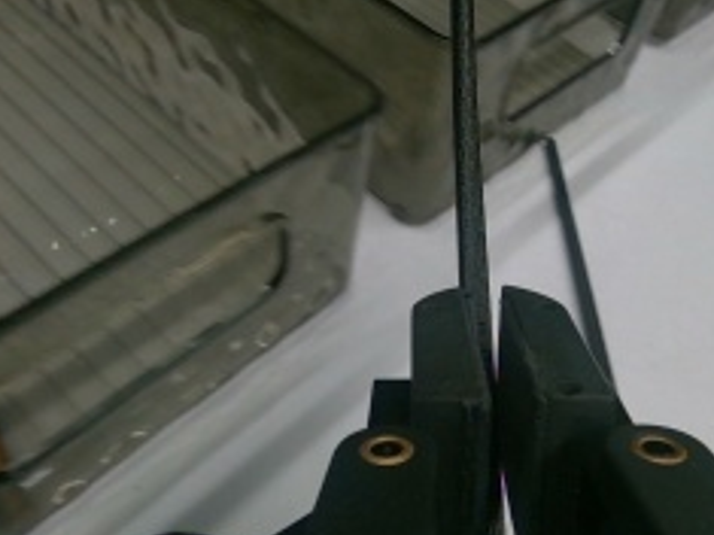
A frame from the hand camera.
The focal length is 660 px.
In this image, the depth of the spot at pixel (642, 290) is roughly 0.237 metres.
The spot at pixel (83, 521) sits 0.175 metres from the camera.
The vector from the spot at pixel (83, 521) to the spot at pixel (642, 290) has a length of 0.197 metres.
The estimated depth of the spot at pixel (621, 7) from the camera is 0.243 metres.
From the look of it, the spot at pixel (432, 384) is 0.081 metres from the camera.
The spot at pixel (679, 7) lies at roughly 0.319 metres from the camera.
